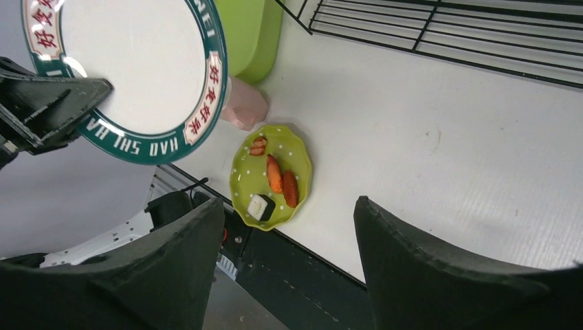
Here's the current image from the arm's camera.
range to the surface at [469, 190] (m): 0.374
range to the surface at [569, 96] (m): 0.330
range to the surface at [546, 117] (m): 0.339
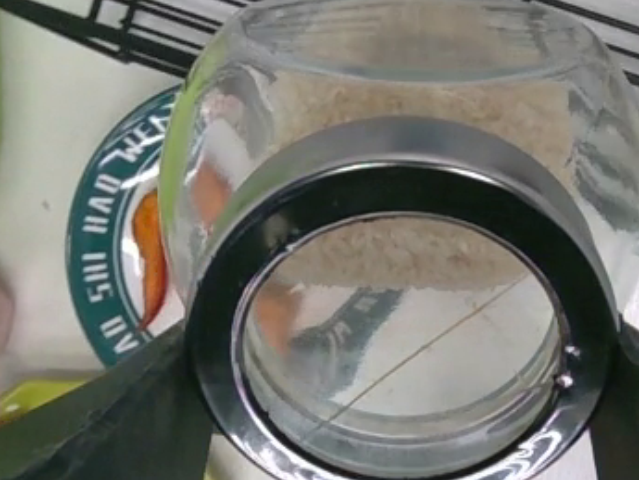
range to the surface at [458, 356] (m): 0.131
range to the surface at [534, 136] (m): 0.130
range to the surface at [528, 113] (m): 0.132
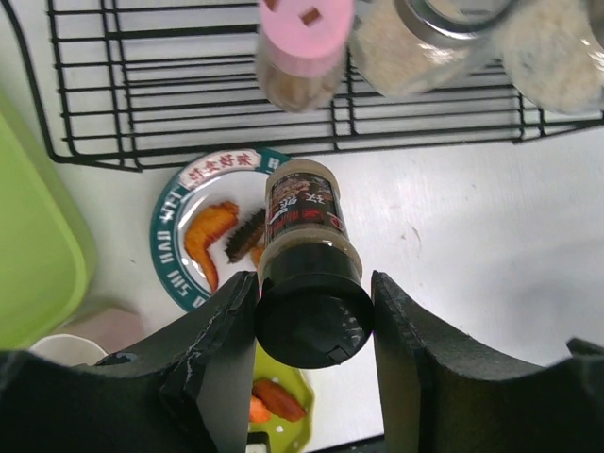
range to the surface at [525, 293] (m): 0.477
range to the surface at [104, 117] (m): 0.442
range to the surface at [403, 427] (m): 0.093
